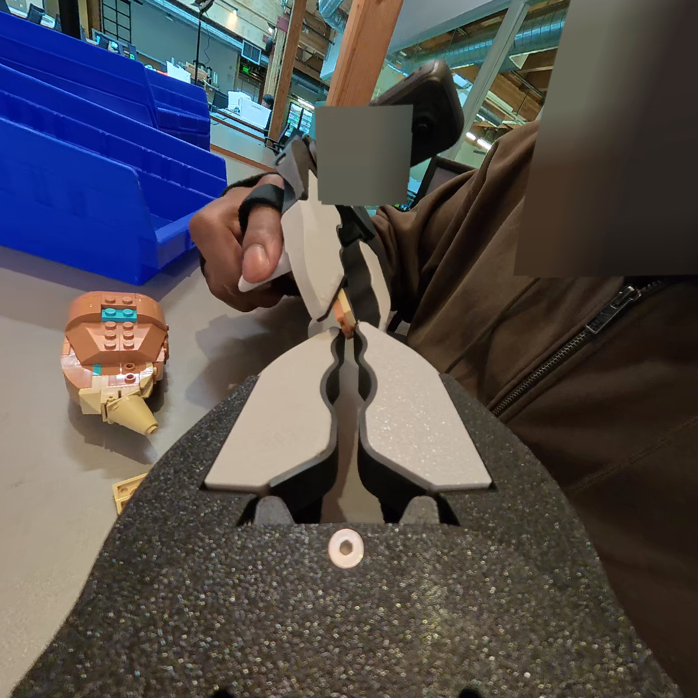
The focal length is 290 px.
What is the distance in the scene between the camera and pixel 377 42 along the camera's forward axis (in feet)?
4.325

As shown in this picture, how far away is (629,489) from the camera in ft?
0.546

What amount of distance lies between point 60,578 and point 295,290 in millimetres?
186

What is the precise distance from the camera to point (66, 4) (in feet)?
3.065

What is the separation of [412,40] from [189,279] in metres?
4.869

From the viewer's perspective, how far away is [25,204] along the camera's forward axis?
0.224 m

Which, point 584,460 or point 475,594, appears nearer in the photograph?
point 475,594

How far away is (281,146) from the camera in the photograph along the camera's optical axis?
162.56 inches

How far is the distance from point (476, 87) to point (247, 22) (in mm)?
4753

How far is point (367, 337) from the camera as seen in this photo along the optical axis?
115 mm

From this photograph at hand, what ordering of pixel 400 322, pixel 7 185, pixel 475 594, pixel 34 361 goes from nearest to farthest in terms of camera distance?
pixel 475 594 < pixel 34 361 < pixel 7 185 < pixel 400 322

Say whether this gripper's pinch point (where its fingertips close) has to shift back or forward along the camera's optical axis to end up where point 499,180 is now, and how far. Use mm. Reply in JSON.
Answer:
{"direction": "forward", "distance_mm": 148}

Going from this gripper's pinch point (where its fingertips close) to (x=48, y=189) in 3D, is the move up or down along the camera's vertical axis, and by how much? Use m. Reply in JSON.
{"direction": "up", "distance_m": 0.109}

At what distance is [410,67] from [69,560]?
5997 mm

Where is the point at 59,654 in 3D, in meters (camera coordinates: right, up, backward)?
(-0.042, -0.044, -0.042)

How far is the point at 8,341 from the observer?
182 mm

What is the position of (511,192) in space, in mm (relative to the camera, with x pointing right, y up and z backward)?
(163, 158, -294)

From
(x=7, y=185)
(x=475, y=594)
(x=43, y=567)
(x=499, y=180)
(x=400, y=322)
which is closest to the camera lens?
(x=475, y=594)

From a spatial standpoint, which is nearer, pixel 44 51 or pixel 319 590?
pixel 319 590

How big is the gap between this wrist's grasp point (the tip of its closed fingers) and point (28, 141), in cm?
25.7

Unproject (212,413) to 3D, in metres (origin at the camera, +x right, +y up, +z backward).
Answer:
(-0.038, -0.018, -0.081)

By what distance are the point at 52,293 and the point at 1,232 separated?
7.5cm

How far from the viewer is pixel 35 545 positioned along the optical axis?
0.118 m

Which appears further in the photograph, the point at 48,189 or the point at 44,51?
the point at 44,51

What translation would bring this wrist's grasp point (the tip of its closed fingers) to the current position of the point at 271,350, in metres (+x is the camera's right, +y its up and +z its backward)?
(-0.071, -0.011, -0.128)

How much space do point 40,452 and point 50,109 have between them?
1.426 feet

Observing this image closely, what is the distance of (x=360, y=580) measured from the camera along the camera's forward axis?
0.046 m
